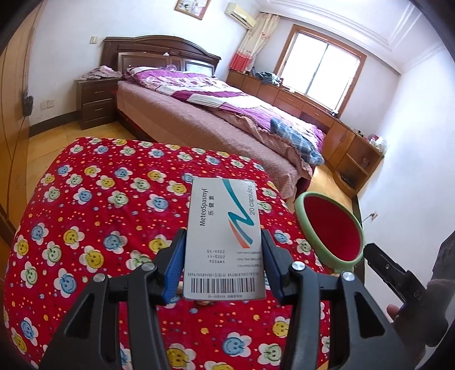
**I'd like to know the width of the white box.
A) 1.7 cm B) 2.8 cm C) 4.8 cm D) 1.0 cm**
C

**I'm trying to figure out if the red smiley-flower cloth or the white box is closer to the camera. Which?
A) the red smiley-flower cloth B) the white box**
B

